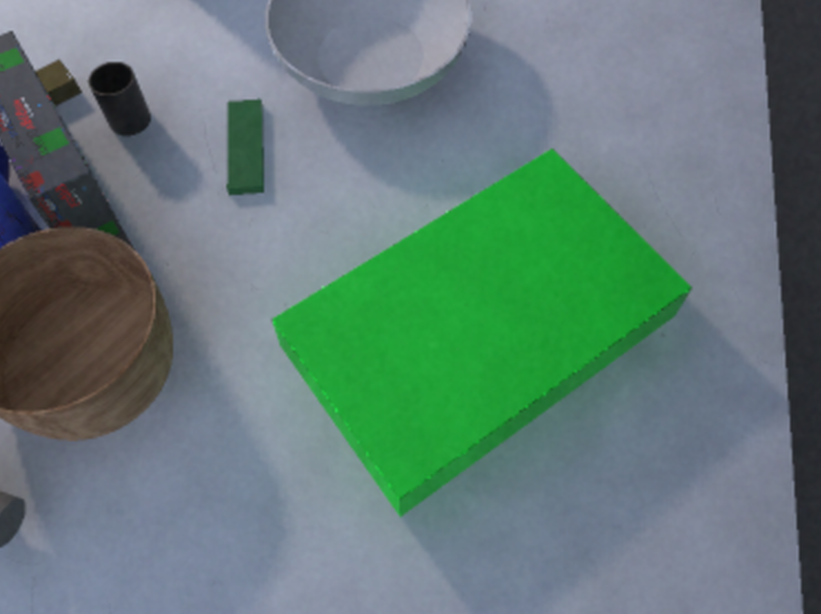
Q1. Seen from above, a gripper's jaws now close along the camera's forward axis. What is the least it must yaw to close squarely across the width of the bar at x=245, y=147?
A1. 84 deg

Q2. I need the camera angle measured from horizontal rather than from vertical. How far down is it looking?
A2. 63 deg

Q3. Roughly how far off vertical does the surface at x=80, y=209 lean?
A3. 0 deg

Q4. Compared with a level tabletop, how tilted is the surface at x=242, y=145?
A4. 0 deg

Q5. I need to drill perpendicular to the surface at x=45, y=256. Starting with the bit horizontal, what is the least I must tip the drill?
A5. 2 deg

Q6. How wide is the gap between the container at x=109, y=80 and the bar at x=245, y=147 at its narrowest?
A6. 6.4 cm

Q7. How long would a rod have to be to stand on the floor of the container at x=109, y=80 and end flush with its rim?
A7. 4.6 cm

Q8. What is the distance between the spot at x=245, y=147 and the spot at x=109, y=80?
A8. 12.0 cm

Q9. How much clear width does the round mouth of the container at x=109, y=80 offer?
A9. 3.2 cm

